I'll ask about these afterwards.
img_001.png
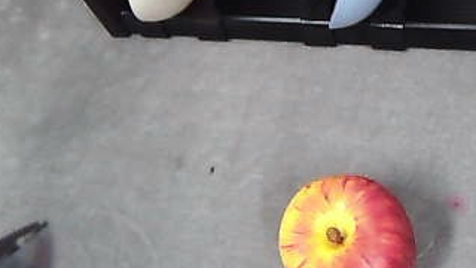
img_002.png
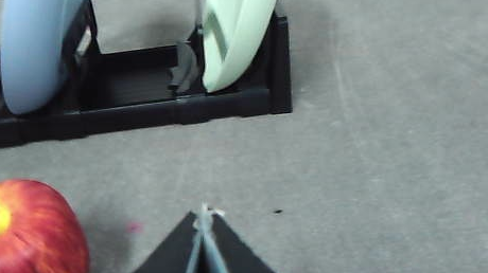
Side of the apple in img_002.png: left.
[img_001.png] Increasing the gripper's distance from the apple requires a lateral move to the left.
